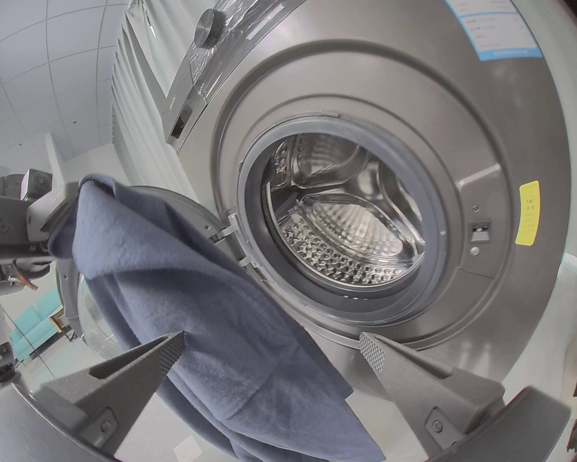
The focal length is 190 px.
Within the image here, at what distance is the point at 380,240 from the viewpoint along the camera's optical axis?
0.500 metres

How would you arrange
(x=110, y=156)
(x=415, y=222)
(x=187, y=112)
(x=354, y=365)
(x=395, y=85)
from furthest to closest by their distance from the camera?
1. (x=110, y=156)
2. (x=415, y=222)
3. (x=354, y=365)
4. (x=187, y=112)
5. (x=395, y=85)

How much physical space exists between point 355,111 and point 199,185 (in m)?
0.337

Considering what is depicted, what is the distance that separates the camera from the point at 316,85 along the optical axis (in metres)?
0.158

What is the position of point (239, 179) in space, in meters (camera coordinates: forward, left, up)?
(0.291, 0.078, 0.084)

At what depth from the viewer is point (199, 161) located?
1.088 feet

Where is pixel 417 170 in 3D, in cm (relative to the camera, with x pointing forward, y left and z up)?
(14.4, -11.2, 5.2)

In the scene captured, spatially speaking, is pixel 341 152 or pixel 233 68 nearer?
pixel 233 68

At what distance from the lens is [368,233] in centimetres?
51.2

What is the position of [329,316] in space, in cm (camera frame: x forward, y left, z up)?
(31.8, -7.6, -15.3)

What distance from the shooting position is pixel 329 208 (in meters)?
0.571

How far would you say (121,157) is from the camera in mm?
2665

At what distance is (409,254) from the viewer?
1.502 ft

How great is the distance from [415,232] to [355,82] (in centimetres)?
40.7

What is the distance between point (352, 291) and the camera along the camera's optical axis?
34.4 centimetres

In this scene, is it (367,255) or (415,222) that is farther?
(367,255)

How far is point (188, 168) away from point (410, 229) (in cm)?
54.0

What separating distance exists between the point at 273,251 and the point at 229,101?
285 millimetres

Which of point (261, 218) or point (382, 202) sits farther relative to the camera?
point (382, 202)

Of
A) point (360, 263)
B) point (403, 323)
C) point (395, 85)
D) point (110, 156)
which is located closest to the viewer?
point (395, 85)

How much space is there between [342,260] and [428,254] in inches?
14.07

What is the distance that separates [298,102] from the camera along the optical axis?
7.09 inches

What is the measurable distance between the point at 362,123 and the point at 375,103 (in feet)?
0.070
